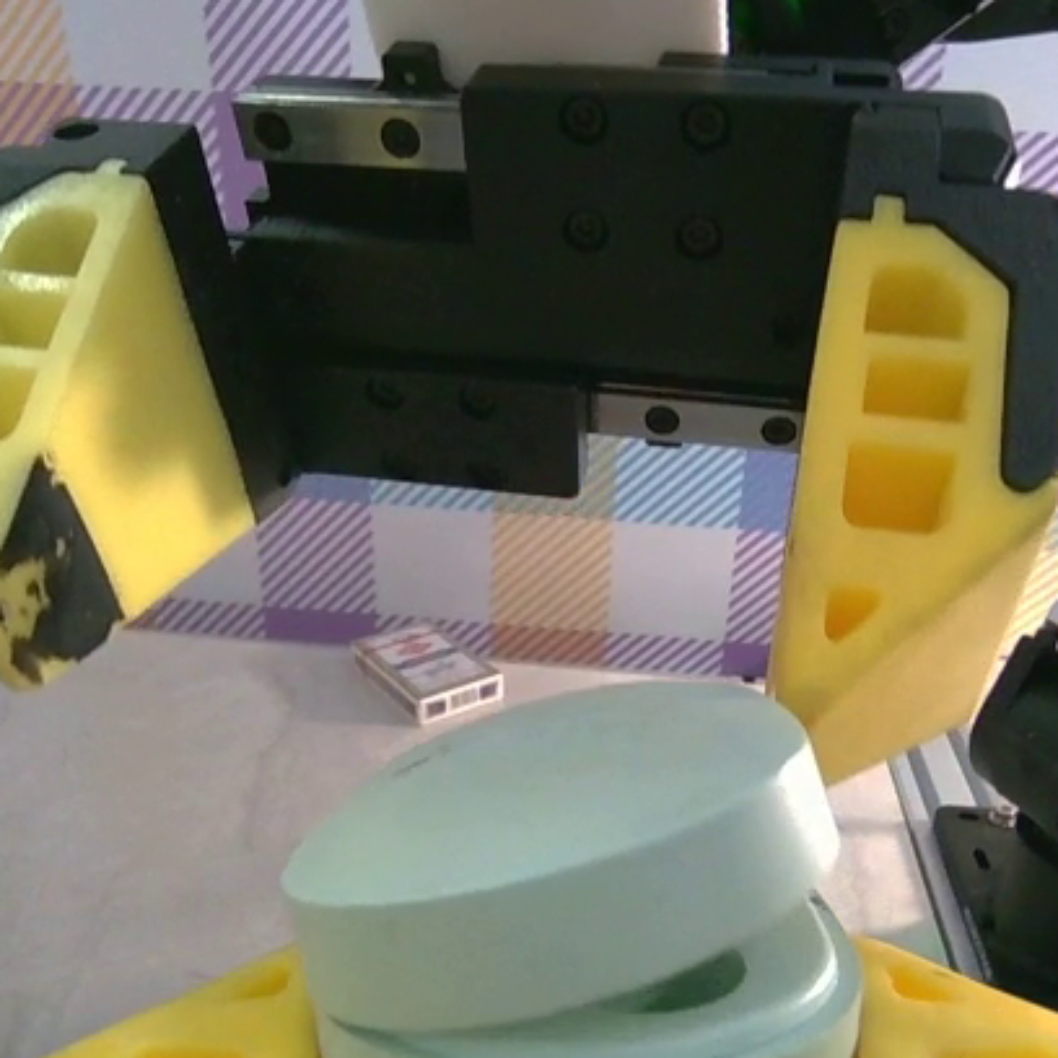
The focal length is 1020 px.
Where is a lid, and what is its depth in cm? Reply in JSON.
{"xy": [556, 854], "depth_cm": 5.8}
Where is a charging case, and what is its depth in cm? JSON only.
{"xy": [584, 981], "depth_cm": 5.6}
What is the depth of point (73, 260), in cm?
12.9
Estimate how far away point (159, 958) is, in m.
0.438
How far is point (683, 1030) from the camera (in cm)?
5.8
